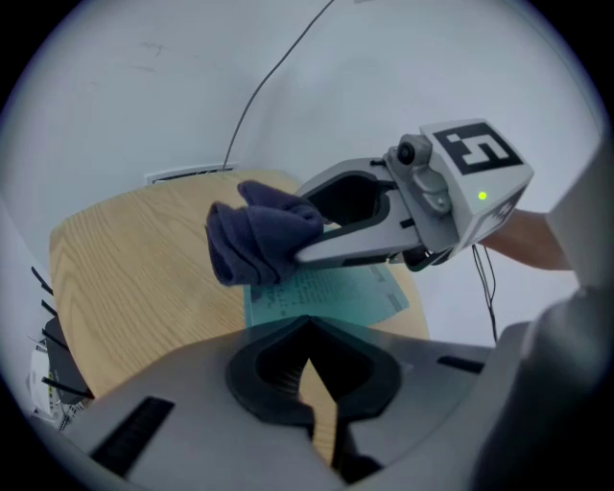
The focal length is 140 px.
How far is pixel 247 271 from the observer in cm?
10.2

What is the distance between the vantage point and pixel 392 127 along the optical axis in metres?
0.337

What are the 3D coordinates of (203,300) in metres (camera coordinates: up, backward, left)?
(-0.052, -0.113, 0.096)

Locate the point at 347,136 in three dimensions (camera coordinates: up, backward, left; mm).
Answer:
(358, -402, -133)

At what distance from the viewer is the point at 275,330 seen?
65 mm

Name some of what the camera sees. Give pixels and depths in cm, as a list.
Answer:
- book (327, 297): 14.0 cm

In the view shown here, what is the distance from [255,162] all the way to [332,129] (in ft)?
1.027

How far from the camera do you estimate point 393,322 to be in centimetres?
21.1

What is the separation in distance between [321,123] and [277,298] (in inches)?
21.50

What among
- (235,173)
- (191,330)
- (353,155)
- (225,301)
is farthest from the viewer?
(353,155)

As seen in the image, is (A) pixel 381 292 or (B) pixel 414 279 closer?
(A) pixel 381 292

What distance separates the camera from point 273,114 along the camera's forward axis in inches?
16.03

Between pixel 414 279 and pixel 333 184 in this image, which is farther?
pixel 414 279

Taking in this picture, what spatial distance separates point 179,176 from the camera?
0.313m

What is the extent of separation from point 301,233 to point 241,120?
0.352 metres

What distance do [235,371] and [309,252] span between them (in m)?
0.096

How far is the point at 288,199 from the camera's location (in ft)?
0.415

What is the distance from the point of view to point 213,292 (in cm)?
12.3
